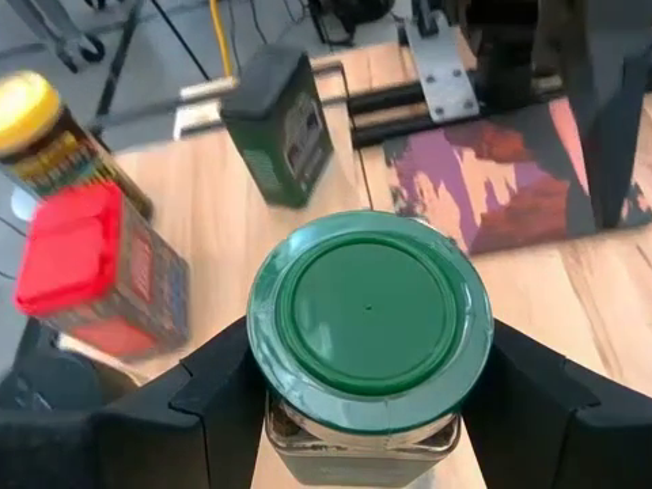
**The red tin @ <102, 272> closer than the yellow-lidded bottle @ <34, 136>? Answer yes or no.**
yes

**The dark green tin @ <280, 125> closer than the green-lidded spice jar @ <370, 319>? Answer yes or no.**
no

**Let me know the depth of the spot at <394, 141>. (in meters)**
about 0.480 meters

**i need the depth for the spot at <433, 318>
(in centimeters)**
about 7.7 centimeters

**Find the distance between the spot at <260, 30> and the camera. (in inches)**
about 77.9 inches

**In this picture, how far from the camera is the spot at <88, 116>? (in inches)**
about 78.7 inches

